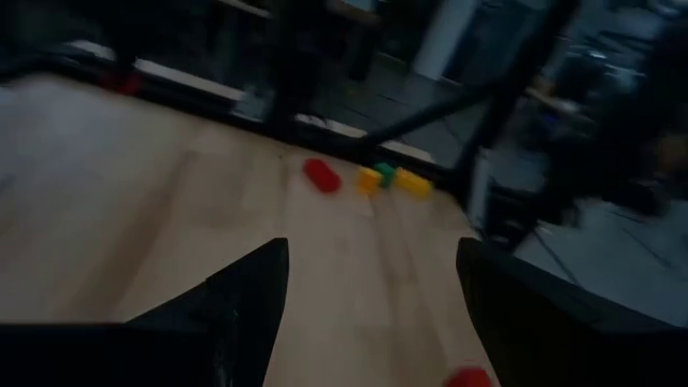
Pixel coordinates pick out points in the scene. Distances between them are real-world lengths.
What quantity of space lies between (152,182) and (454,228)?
0.450 meters

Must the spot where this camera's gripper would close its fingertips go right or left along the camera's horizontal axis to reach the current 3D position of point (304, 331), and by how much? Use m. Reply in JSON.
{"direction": "left", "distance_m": 0.047}

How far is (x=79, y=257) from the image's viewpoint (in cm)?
29.3

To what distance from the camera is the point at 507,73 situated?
590 millimetres

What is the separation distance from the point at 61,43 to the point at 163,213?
44.9 cm

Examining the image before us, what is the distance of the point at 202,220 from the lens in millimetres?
383

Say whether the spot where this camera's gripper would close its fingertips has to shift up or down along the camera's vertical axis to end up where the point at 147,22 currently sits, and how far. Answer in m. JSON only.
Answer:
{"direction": "up", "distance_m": 0.168}

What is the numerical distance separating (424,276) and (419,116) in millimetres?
300

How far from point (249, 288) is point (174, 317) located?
1.7 centimetres

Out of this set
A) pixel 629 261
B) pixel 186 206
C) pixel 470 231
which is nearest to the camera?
pixel 186 206

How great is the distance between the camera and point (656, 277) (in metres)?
2.959

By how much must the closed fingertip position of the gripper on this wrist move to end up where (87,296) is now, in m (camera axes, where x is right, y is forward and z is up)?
(-0.212, 0.159, -0.059)

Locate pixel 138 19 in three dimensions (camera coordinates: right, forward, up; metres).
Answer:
(-0.175, 0.289, 0.148)

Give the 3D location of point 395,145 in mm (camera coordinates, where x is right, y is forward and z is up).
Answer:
(112, 802, 117)

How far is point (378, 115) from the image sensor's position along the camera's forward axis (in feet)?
12.554

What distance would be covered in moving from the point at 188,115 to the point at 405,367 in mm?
502

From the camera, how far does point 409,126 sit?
2.039 feet

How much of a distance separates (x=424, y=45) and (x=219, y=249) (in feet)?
16.461

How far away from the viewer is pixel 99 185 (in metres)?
0.370

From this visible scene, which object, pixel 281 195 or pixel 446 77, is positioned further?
pixel 446 77

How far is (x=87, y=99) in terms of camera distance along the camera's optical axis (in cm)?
50.4

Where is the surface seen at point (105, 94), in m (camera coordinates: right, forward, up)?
(-0.373, 0.535, 0.159)

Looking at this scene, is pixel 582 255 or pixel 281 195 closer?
pixel 281 195

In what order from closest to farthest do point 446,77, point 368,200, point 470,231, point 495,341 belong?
point 495,341
point 368,200
point 470,231
point 446,77

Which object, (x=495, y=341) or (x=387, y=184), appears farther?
(x=387, y=184)

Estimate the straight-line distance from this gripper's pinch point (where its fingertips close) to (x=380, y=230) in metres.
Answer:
0.387

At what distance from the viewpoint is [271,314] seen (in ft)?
0.290
